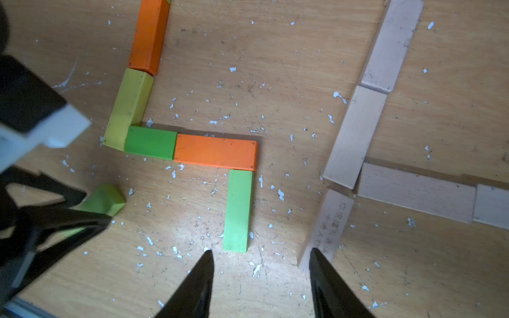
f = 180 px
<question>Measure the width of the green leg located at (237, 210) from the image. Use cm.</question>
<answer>2.5 cm</answer>
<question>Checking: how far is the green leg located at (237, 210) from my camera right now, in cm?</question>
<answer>17.9 cm</answer>
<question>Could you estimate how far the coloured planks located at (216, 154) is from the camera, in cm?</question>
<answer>18.6 cm</answer>
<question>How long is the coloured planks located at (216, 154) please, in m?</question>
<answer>0.091 m</answer>
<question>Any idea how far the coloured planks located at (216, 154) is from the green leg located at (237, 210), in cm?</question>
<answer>5.8 cm</answer>
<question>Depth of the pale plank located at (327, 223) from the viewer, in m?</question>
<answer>0.163 m</answer>
